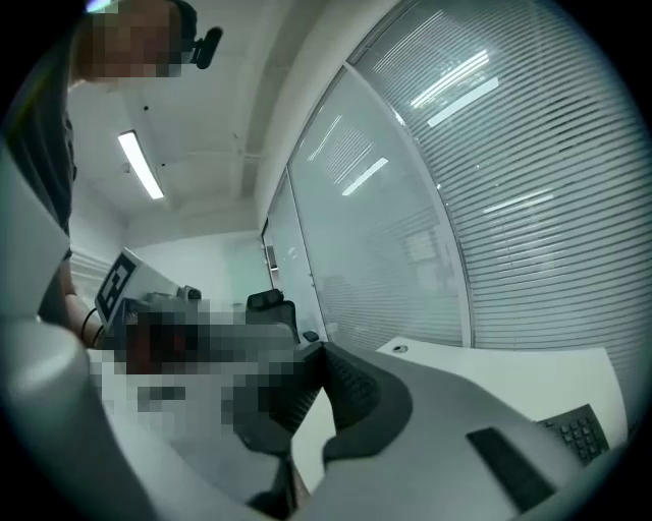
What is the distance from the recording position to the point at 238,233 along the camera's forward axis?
280.6cm

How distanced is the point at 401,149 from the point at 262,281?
2.903m

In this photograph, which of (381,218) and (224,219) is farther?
(224,219)

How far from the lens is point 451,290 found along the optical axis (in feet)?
1.429

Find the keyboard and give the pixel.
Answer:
[581,432]

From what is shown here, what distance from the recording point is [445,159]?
372mm

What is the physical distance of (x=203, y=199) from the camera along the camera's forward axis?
102.00 inches

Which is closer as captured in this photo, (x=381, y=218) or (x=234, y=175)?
(x=381, y=218)

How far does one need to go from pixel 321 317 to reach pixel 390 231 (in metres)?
0.970

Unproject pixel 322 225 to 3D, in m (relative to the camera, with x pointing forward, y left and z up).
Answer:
(1.053, 0.036, 0.263)

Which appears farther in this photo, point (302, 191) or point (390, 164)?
point (302, 191)

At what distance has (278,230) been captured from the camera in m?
1.935

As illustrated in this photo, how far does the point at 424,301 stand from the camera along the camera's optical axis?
53.1cm

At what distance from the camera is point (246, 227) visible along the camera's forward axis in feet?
9.497

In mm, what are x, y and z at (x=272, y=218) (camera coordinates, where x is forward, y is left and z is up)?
(2114, 798, 651)

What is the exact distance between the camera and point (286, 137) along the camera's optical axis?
50.60 inches

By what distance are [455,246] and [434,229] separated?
9.6 cm

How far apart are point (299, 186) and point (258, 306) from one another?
3.772 feet
